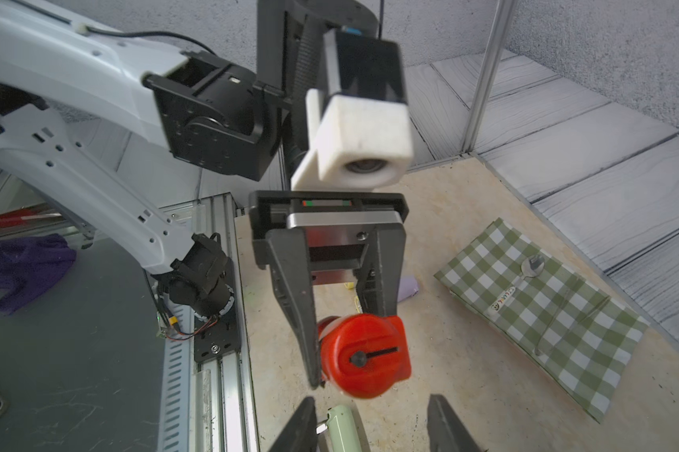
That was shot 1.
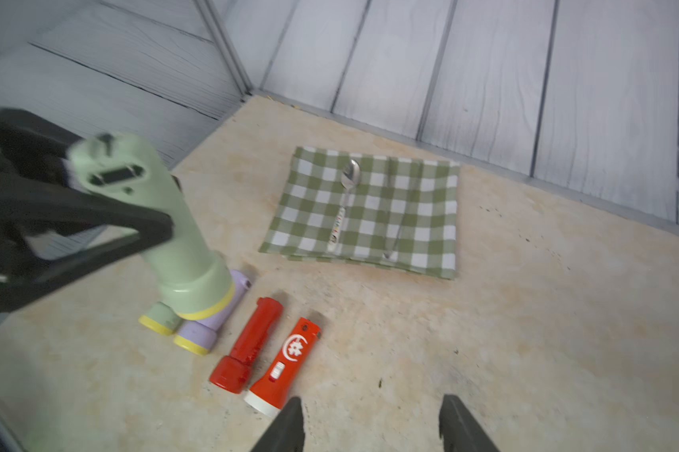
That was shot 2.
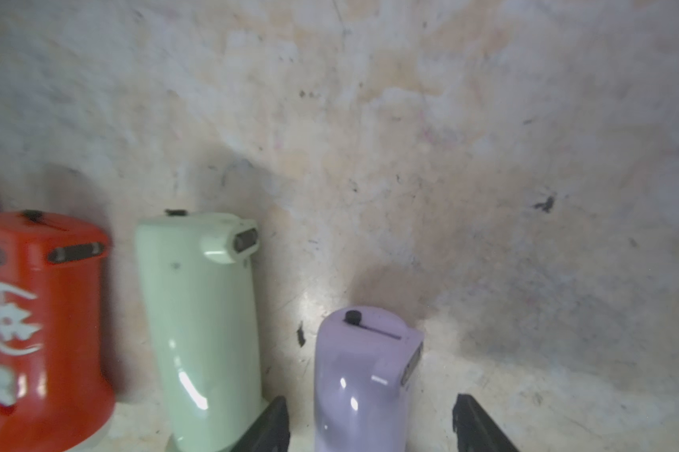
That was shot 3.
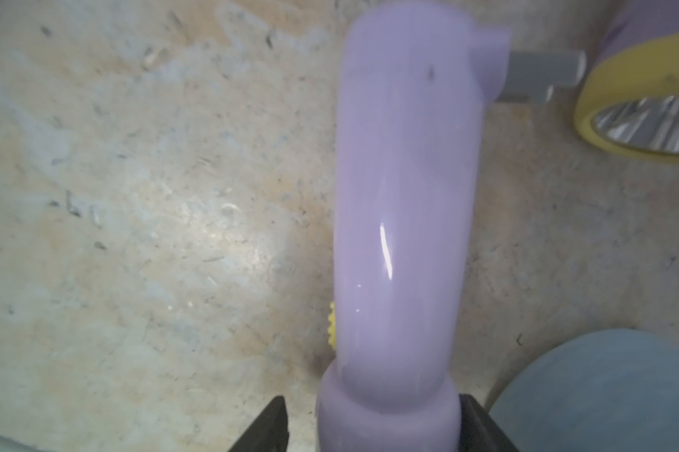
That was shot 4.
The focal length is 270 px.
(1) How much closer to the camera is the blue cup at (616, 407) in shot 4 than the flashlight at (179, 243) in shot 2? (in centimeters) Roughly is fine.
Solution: 8 centimetres
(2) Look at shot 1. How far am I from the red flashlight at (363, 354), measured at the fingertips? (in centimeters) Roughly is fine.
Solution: around 2 centimetres
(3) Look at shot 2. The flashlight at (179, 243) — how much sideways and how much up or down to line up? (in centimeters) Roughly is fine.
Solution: left 12 centimetres, up 2 centimetres
